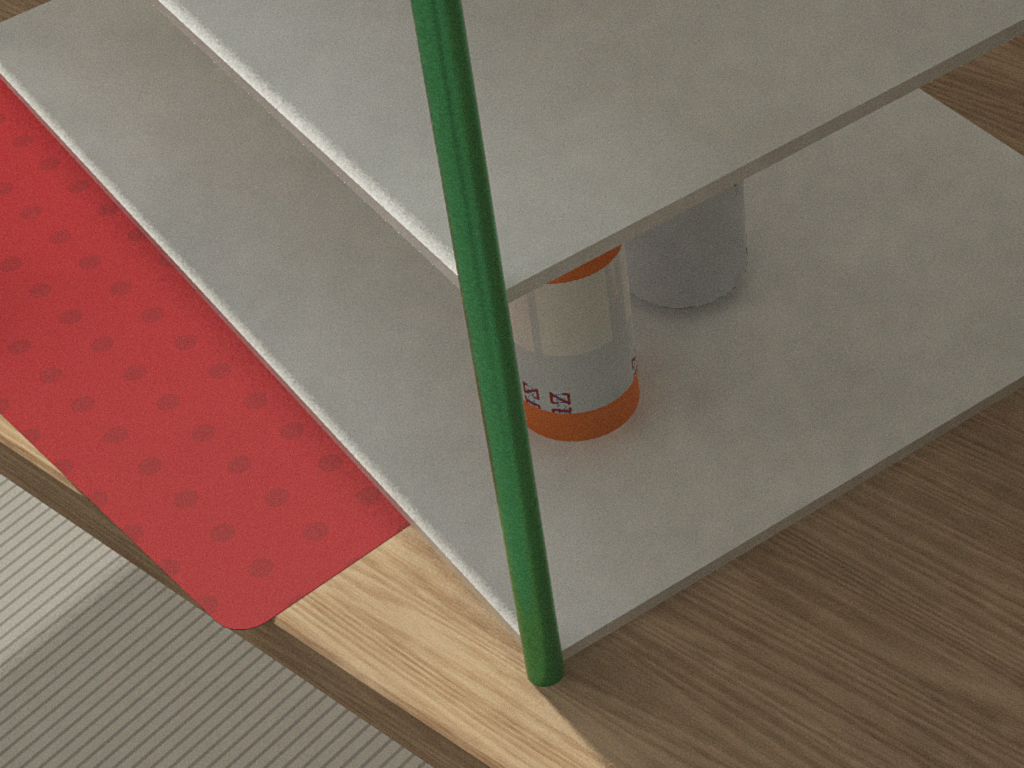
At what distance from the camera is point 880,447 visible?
814 millimetres

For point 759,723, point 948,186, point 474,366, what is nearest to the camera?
point 474,366

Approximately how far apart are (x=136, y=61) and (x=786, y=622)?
0.469 m

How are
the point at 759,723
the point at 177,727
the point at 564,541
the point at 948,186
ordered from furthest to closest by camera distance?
1. the point at 177,727
2. the point at 948,186
3. the point at 564,541
4. the point at 759,723

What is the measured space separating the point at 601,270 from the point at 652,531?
0.318 feet

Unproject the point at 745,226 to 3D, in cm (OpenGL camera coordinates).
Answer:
(9.4, 6.3, -87.9)

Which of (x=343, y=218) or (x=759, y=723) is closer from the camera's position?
(x=759, y=723)

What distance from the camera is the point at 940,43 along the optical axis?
2.337ft

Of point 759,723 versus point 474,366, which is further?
point 759,723

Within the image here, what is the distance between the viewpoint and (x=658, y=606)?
0.777 m

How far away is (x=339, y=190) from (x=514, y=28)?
235 millimetres

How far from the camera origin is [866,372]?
0.844 m

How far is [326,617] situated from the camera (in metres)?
0.791

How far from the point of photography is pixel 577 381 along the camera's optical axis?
813 millimetres

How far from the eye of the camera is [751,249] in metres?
0.905

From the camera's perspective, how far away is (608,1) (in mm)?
752

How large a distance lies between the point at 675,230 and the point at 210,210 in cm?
22.9

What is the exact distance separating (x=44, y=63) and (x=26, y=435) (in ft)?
0.851

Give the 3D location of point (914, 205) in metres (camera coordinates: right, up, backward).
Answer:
(0.168, 0.074, -0.913)

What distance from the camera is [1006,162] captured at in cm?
92.7

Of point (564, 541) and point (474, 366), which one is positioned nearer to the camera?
point (474, 366)

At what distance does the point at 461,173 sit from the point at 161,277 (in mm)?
366

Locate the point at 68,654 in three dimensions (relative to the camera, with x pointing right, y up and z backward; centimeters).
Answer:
(-41.0, -25.0, -202.9)
